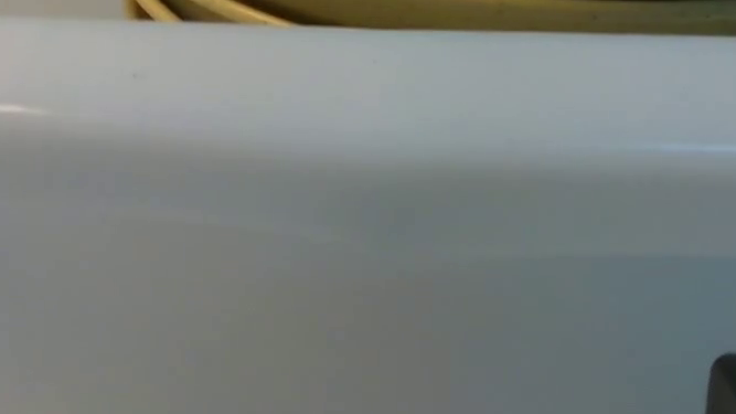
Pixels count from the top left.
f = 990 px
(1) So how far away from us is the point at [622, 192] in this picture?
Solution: 5.2 in
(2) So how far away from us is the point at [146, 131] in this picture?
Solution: 5.4 in
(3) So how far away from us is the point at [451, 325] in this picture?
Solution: 7.7 in
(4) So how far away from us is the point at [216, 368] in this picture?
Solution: 8.5 in
